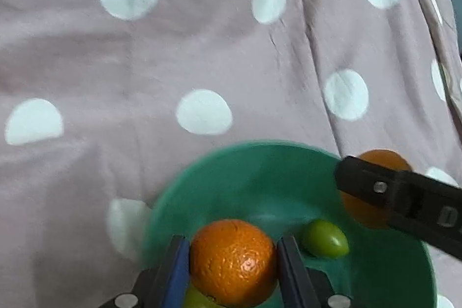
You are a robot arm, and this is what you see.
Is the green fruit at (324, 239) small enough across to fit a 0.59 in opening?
no
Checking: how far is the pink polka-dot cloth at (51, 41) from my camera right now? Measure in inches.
About 9.8 in.
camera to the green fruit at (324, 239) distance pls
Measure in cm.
About 24.7 cm.
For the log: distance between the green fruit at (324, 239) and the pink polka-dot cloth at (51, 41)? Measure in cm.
They're about 32.8 cm apart.
